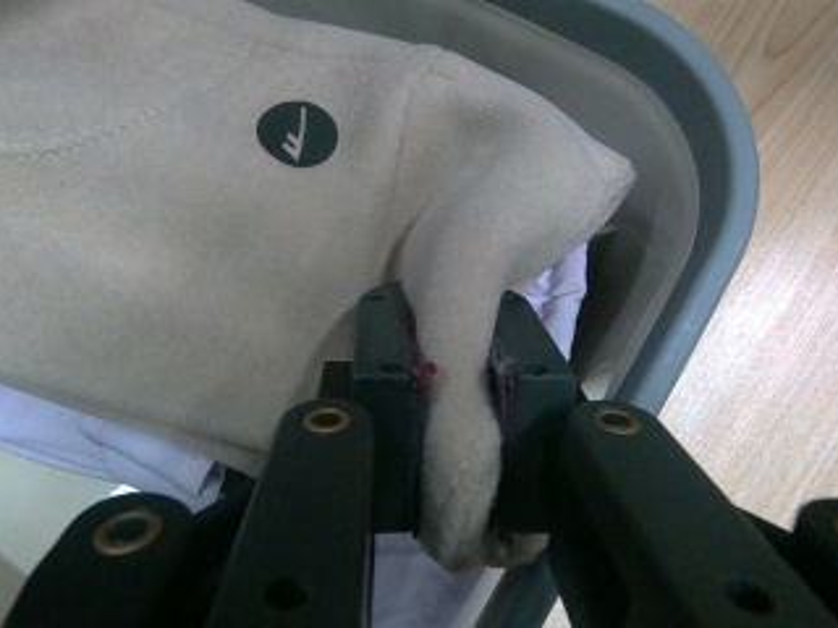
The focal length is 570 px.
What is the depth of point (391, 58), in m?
0.133
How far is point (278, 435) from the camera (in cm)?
6.9
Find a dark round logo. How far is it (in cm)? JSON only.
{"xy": [297, 132], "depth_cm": 13.2}
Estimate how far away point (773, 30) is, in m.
0.195
